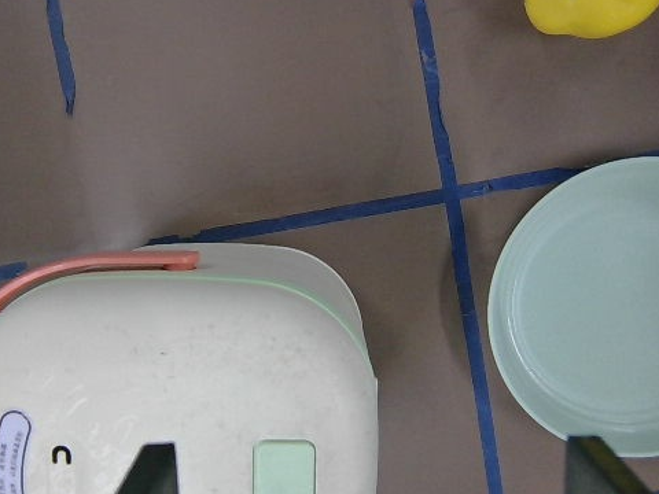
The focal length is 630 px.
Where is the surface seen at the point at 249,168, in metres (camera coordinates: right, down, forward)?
(-0.055, -0.054, 0.435)

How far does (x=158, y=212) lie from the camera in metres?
0.44

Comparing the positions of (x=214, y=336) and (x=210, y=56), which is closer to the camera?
(x=214, y=336)

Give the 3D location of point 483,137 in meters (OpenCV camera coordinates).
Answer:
(0.104, -0.074, 0.426)

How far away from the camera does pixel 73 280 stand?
28.8 centimetres

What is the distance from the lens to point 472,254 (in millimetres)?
439

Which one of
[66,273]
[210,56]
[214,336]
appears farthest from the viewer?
[210,56]

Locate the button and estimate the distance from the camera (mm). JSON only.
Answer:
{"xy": [284, 490], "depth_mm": 273}

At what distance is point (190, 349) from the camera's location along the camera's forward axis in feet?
0.88

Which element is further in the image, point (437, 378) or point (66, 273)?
point (437, 378)

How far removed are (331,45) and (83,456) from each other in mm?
289

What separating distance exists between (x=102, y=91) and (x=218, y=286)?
22.2 cm

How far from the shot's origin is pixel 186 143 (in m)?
0.43

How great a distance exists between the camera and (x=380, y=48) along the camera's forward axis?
419 mm

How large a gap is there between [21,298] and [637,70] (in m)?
0.39

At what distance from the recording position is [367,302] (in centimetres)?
44.7

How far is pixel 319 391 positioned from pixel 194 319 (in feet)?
0.20

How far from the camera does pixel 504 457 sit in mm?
460
